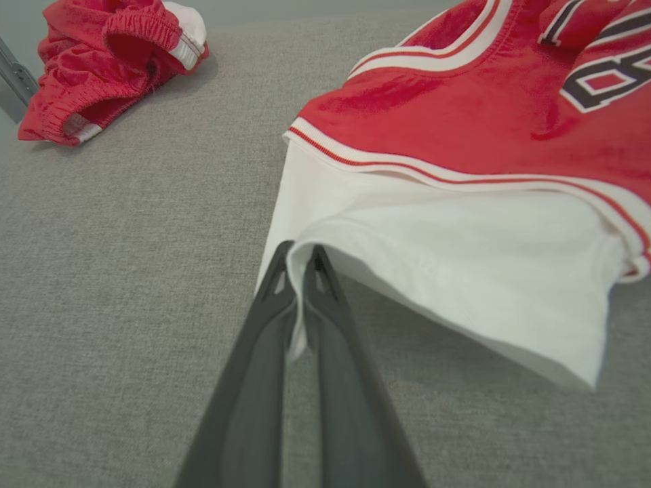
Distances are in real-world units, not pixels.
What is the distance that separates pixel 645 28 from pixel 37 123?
354 mm

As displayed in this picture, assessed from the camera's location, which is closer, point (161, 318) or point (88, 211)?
point (161, 318)

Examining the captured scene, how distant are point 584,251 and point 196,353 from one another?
0.144m

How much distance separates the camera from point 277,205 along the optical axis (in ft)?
0.511

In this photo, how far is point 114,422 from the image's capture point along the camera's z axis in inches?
4.81

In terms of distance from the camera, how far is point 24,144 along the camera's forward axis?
0.237m

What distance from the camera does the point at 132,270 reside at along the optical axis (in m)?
0.155

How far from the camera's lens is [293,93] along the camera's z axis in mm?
225

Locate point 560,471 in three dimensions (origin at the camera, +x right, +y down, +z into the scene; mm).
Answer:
(74, 72, 111)

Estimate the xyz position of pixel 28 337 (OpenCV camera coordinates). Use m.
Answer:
(-0.141, 0.045, 0.141)

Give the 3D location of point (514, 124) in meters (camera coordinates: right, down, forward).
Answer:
(0.098, -0.062, 0.179)

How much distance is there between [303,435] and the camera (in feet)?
0.387

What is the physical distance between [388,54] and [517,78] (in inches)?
2.97

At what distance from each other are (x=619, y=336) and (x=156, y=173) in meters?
0.232

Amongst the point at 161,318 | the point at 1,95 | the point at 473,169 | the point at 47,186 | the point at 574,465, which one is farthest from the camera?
the point at 1,95

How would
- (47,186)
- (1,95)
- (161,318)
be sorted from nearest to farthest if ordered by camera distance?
(161,318), (47,186), (1,95)

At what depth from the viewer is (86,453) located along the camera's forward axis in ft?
0.385

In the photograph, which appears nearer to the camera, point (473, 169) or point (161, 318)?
point (161, 318)

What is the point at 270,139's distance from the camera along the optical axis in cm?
19.8

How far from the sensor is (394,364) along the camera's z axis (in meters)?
0.128

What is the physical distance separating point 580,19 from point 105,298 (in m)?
0.290

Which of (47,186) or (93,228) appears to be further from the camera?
(47,186)

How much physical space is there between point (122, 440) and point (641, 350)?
0.194 meters
